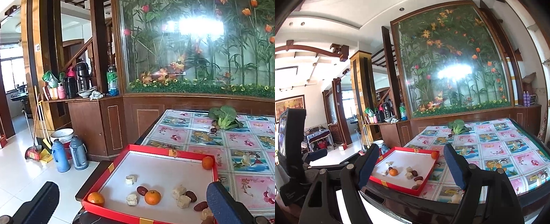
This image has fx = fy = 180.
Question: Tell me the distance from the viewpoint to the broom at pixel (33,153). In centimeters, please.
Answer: 200 cm.

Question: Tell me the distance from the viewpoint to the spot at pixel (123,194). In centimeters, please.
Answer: 35 cm.

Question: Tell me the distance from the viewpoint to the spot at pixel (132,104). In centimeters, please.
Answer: 175 cm.

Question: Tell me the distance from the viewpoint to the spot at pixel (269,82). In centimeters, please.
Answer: 135 cm.

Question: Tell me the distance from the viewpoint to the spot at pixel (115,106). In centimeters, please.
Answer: 175 cm.

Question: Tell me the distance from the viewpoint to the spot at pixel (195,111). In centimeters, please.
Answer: 95 cm.

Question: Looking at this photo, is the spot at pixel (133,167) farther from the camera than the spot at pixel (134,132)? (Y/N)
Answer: N.

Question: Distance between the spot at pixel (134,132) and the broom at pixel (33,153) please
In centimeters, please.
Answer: 142 cm.

